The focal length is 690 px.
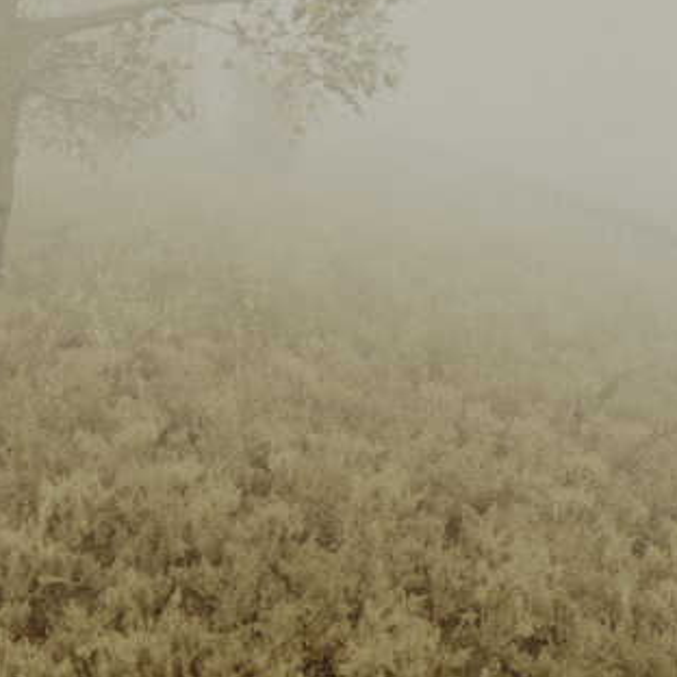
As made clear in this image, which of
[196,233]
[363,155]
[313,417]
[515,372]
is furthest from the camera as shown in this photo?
[363,155]

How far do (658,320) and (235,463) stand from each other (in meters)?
9.87

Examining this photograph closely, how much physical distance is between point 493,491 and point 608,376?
4445mm

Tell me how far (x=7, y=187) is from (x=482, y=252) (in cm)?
1181

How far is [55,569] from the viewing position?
512 centimetres

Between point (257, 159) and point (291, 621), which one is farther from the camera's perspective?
point (257, 159)

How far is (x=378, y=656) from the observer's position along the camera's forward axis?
14.6ft

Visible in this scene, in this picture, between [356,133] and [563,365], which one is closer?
[563,365]

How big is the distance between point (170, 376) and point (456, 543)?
3.49 metres

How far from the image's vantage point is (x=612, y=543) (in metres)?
6.48

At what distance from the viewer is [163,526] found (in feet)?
16.9

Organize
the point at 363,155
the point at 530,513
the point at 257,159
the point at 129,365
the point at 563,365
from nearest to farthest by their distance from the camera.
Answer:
the point at 530,513, the point at 129,365, the point at 563,365, the point at 257,159, the point at 363,155

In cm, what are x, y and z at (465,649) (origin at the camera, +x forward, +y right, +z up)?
(516, 92, -223)

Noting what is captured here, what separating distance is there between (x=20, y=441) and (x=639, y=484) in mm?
6370

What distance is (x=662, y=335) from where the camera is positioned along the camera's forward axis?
40.9 feet

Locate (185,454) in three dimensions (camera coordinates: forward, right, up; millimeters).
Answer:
(6902, -1493, -1118)

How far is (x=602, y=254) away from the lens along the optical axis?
755 inches

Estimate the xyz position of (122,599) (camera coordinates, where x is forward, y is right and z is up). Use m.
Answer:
(4.82, -1.45, -1.75)

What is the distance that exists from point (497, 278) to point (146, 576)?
1037 centimetres

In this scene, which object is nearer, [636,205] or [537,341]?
[537,341]

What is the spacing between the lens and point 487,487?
23.0 feet

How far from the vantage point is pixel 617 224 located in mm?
24479

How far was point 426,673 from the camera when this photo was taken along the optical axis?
188 inches
